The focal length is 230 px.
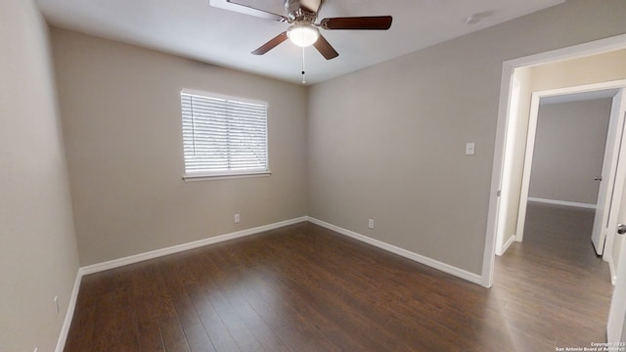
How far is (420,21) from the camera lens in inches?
81.0

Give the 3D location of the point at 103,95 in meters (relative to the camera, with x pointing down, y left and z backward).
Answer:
(-0.86, 2.22, -2.46)

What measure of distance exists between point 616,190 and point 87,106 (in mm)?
5874

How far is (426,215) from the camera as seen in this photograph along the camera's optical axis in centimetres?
272

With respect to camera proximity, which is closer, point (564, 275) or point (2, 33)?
point (2, 33)

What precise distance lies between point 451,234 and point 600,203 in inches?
94.4

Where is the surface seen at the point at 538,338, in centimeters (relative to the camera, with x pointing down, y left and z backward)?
(115, -159, -164)

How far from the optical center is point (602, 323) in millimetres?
1758

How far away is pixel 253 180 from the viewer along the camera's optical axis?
12.2ft

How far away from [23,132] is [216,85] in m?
2.16

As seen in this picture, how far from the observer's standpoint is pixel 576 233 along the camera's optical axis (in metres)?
3.72

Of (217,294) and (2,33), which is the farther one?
(217,294)

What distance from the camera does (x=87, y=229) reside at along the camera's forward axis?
8.09 ft

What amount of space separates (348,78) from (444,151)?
68.9 inches

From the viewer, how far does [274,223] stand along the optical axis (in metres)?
4.01

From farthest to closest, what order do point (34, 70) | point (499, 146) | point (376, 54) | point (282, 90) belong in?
point (282, 90) → point (376, 54) → point (499, 146) → point (34, 70)

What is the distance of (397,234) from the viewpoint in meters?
3.03

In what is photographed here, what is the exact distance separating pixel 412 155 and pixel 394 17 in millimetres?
1472

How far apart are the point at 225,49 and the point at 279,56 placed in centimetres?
62

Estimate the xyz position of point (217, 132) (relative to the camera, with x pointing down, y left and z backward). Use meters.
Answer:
(-0.62, 1.37, -3.32)

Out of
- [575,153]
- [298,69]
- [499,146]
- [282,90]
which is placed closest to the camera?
[499,146]

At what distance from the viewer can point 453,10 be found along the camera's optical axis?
1.90 metres
